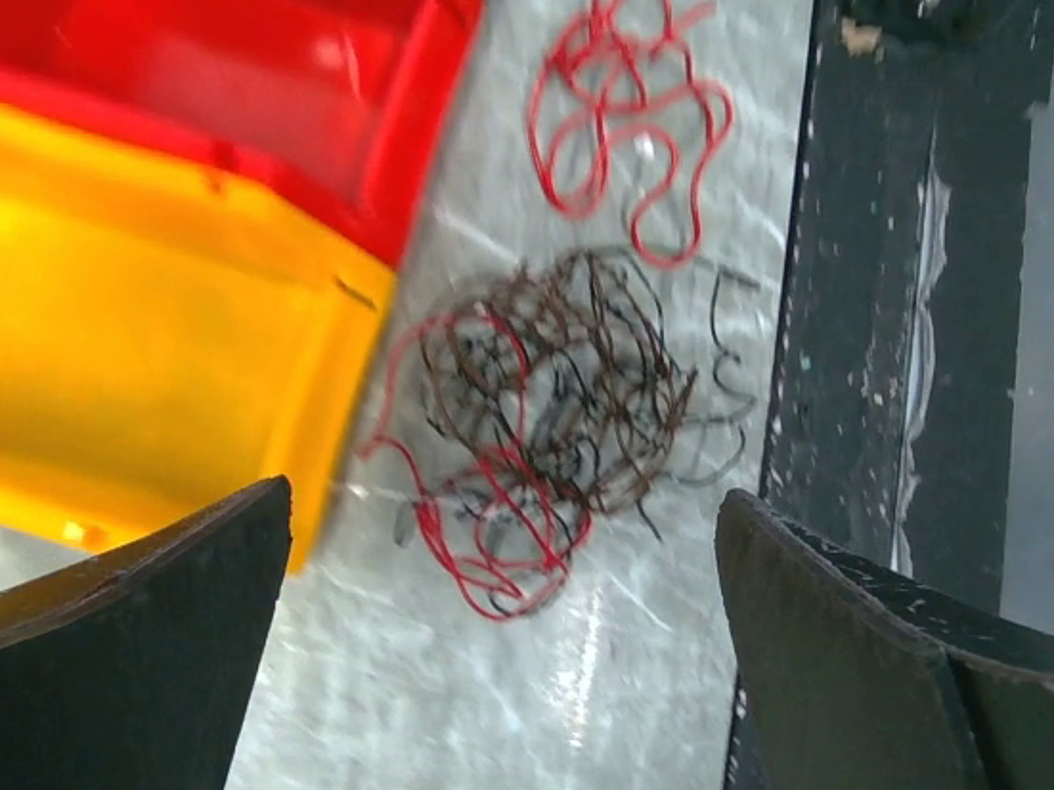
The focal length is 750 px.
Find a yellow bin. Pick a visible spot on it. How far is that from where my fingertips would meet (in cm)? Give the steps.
Where the fingertips would meet: at (501, 503), depth ≈ 14.9 cm
Yellow bin: at (148, 333), depth ≈ 29.9 cm
Forward = object depth - fingertip depth = 29.9 - 14.9 = 15.0 cm
Right of the fingertips ≈ -14.8 cm
Down from the fingertips ≈ -5.0 cm
Total distance = √(forward² + right² + down²) = √(15.0² + (-14.8)² + (-5.0)²) = 21.7 cm
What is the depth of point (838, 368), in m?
0.341
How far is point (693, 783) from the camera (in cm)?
31.4
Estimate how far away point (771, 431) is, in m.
0.334
